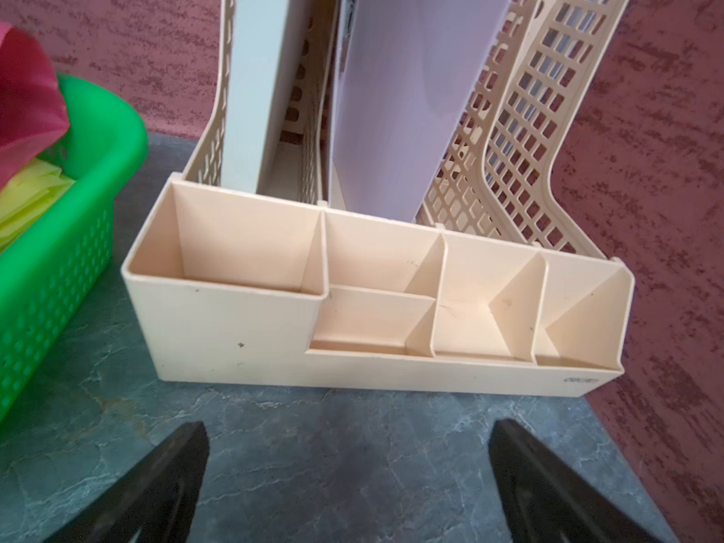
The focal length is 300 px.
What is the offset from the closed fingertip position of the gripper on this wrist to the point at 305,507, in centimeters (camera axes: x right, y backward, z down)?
(-2.6, -6.7, 6.9)

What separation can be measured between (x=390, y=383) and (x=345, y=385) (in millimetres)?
31

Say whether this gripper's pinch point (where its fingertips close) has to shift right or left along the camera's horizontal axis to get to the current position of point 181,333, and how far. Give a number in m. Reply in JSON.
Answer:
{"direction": "left", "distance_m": 0.082}

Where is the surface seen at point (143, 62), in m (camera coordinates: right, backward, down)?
(-0.243, -0.320, -0.216)

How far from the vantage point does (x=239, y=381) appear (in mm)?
184

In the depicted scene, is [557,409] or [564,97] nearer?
[557,409]

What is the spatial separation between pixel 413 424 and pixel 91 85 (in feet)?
0.98

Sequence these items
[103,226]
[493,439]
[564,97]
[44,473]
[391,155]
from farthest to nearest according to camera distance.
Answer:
[564,97] → [391,155] → [103,226] → [44,473] → [493,439]

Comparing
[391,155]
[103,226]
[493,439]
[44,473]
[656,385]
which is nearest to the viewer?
[493,439]

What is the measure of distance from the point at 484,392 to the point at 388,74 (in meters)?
0.25

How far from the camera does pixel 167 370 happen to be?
166 mm

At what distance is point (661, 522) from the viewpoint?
0.729 feet

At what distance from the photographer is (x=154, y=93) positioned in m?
0.34

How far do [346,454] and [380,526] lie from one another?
3.8 centimetres

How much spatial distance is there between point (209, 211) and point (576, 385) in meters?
0.29

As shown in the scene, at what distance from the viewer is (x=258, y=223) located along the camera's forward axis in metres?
0.17

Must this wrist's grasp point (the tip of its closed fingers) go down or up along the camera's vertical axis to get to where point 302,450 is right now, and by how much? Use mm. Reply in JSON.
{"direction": "down", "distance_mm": 50}

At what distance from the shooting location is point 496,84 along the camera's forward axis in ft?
0.95

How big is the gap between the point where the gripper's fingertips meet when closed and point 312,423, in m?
0.11

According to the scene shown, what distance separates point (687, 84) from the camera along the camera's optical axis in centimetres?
28.1

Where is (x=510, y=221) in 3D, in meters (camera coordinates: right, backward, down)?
(0.119, -0.255, -0.038)

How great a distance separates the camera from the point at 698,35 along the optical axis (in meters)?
0.28

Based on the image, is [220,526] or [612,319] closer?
[220,526]

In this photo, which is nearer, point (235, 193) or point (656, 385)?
point (235, 193)

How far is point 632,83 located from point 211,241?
0.42 metres

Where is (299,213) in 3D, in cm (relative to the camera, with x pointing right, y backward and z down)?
(-3.7, -17.4, -3.1)

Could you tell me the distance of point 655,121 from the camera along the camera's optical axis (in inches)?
11.87
